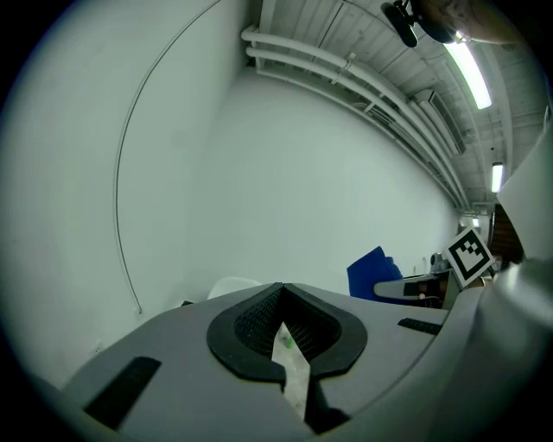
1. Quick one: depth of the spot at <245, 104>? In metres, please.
Approx. 1.00 metres
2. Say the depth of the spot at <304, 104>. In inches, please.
Approx. 43 inches
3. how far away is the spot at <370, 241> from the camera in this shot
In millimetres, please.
Approx. 1378 millimetres
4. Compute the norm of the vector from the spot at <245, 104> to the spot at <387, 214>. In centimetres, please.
Approx. 207 centimetres
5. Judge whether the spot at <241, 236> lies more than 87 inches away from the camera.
No
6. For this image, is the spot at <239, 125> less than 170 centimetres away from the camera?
Yes
